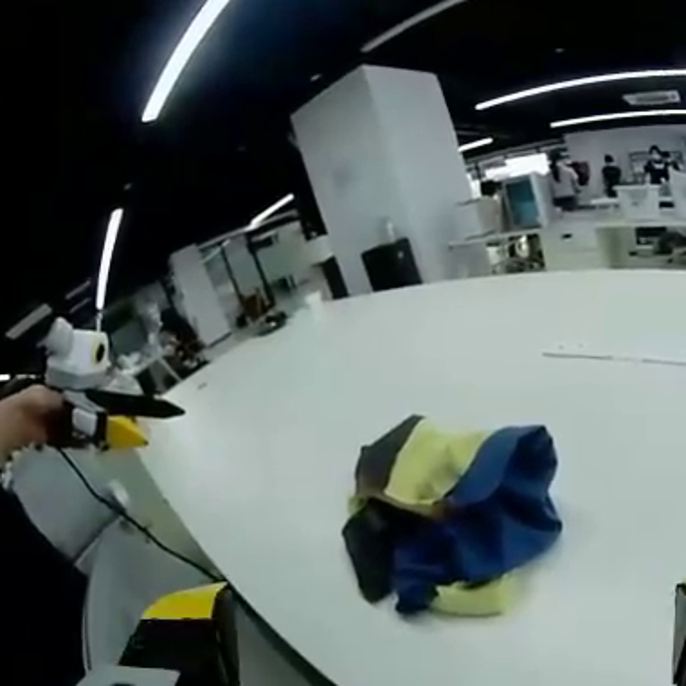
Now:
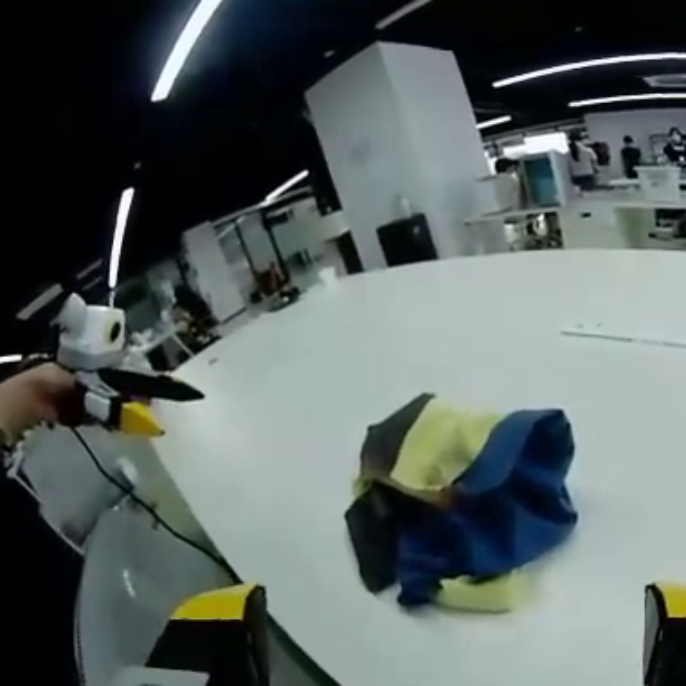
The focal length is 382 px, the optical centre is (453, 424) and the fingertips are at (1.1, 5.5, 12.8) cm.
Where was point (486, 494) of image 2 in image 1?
[475, 505]
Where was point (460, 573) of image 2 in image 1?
[454, 579]
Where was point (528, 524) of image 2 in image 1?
[516, 532]
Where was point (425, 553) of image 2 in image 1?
[421, 563]
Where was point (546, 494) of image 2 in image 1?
[531, 504]
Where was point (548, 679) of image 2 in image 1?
[541, 675]
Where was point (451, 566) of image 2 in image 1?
[445, 573]
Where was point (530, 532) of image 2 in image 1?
[518, 539]
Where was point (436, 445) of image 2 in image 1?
[427, 463]
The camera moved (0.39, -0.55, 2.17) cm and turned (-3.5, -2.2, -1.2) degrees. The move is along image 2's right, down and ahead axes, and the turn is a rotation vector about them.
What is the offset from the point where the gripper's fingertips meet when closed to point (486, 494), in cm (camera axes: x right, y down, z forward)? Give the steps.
Same point in image 1: (475, 505)
Lens distortion: small
Corrected for the turn = (475, 505) rotated by (3.5, 2.2, 1.2) degrees = (488, 482)
Disparity in y = 482 - 494 = -12 px
Pixels from centre = 482 - 424 = 58 px
Depth = (focal length * move down - pixels from centre * move ahead) / disparity = (382 * (-0.55) - 58 * 2.17) / (-12) = (-210.1 - 125.86) / (-12) = -335.96 / (-12) = 28.0 cm
Right of the camera = (x - centre x) * depth / focal length = (486 - 453) * 28.0 / 382 = 2.4 cm
Down from the camera = (y - centre y) * depth / focal length = (494 - 424) * 28.0 / 382 = 5.1 cm
From the fingertips = (right, down, depth) - fingertips = (2.4, 5.1, 28.0) - (1.1, 5.5, 12.8) = (1.3, -0.4, 15.2) cm
Between the fingers? no
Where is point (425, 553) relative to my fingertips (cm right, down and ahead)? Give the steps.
Same point in image 1: (421, 563)
Lens distortion: too large to triangulate
Estimated depth ≈ 28.5 cm
Right of the camera ≈ -2.1 cm
Down from the camera ≈ 10.0 cm
From the fingertips = (right, down, depth) - fingertips = (-2.1, 10.0, 28.5) - (1.1, 5.5, 12.8) = (-3.2, 4.5, 15.7) cm
Between the fingers? no
